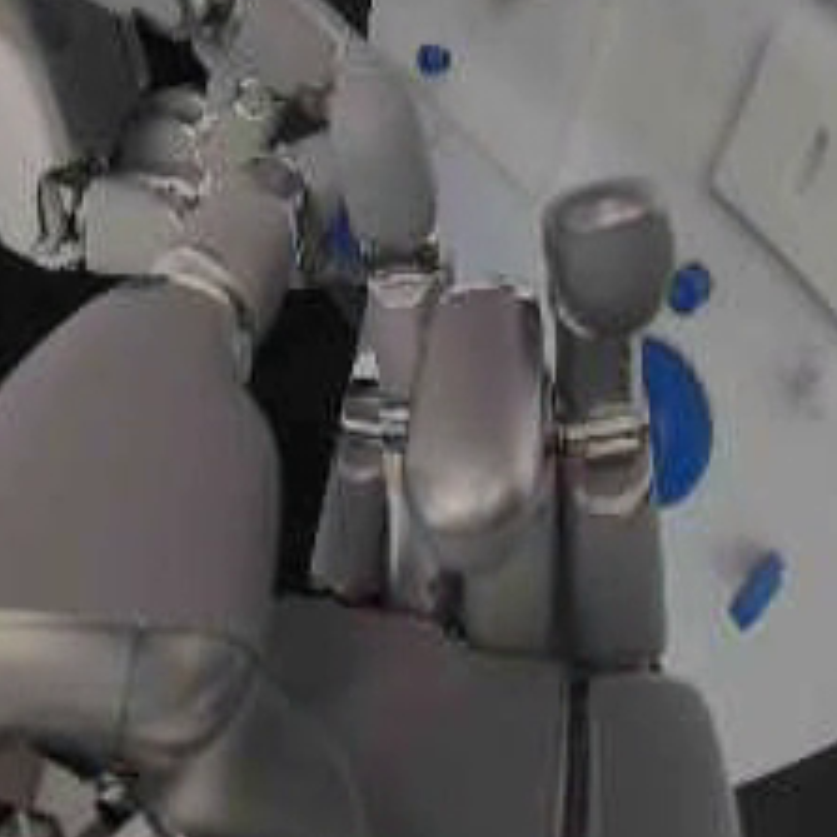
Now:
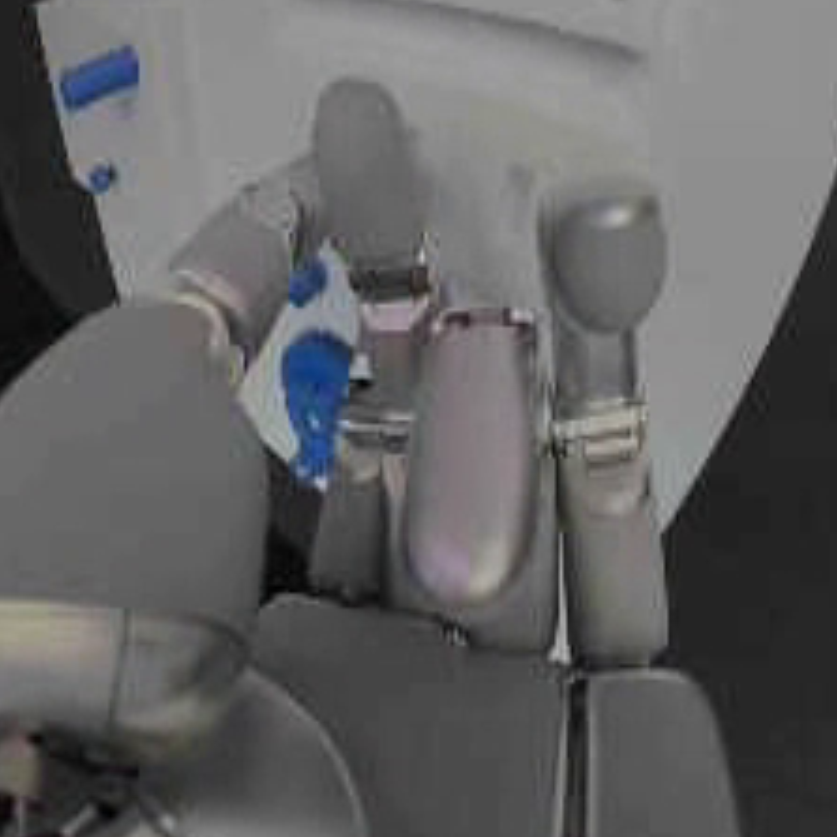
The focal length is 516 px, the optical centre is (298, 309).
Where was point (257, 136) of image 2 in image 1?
[688, 108]
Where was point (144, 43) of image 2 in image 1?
out of view
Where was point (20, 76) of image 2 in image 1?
out of view
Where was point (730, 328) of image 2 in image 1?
out of view
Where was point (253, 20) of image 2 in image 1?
out of view
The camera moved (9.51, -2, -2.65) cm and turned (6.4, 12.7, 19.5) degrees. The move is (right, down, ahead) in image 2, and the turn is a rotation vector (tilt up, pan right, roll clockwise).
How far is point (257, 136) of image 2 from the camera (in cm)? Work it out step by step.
Same point in image 1: (688, 108)
Lens distortion: too large to triangulate
Estimated depth: about 20.4 cm
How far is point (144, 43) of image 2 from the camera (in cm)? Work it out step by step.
Same point in image 1: out of view, so can't triangulate
Estimated depth: about 21.1 cm
